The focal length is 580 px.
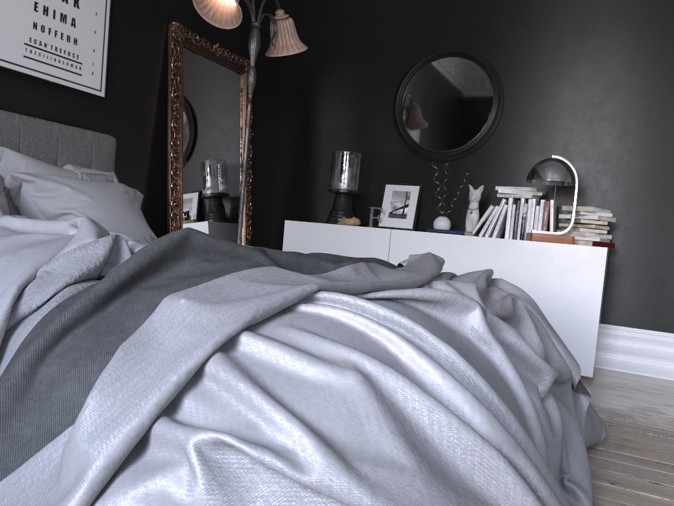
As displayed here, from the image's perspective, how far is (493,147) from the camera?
4.65m

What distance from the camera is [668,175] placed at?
162 inches

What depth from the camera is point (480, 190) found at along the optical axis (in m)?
4.40

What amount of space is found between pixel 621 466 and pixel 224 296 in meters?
1.92

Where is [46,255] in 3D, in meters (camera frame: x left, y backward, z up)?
(0.80, -1.61, 0.02)

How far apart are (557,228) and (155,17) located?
129 inches

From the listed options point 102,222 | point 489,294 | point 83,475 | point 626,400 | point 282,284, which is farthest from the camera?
point 626,400

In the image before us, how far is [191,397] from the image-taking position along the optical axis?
1.01 meters

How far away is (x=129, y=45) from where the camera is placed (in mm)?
3808

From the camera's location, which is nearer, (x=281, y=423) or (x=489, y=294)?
(x=281, y=423)

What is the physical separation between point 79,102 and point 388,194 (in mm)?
2514

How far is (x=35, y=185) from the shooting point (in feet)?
8.88

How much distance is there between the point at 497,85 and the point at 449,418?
4.05 meters

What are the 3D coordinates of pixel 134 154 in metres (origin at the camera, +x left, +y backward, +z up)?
(1.37, -3.94, 0.74)

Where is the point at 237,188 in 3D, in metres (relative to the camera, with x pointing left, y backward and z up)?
(0.82, -4.82, 0.63)

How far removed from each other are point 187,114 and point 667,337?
3789 mm

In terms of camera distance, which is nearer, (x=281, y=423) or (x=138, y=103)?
(x=281, y=423)

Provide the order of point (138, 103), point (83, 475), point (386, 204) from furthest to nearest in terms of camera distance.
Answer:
point (386, 204), point (138, 103), point (83, 475)

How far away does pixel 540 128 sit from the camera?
4.49m

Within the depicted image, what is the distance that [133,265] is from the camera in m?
1.32

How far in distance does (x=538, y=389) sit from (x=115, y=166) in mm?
3046

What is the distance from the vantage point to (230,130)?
15.5 ft
